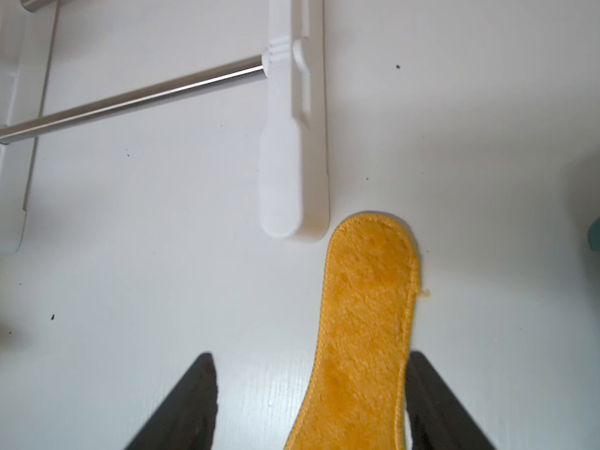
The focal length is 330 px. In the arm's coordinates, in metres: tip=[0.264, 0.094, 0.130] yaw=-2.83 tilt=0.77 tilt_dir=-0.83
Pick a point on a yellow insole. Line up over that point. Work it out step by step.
Yellow insole: at (343, 449)
Going straight down, the gripper lands at: (382, 319)
Error right in the image ≈ -0.027 m
Error up in the image ≈ -0.071 m
Image right, in the arm's axes = (cos(yaw), sin(yaw)) = (cos(-2.83), sin(-2.83)) = (-0.952, -0.307)
Image up, in the arm's axes = (-sin(yaw), cos(yaw)) = (0.307, -0.952)
Move = error right × image right + error up × image up = -0.027 × (-0.952, -0.307) + (-0.071) × (0.307, -0.952) = (0.004, 0.076) m
New position = tip + move = (0.264, 0.094) + (0.004, 0.076) = (0.268, 0.170) m
Length of the move = √(0.004² + 0.076²) = 0.076 m
Lined up before the move (within 0.02 m)? 0.076 ≥ 0.02, so no
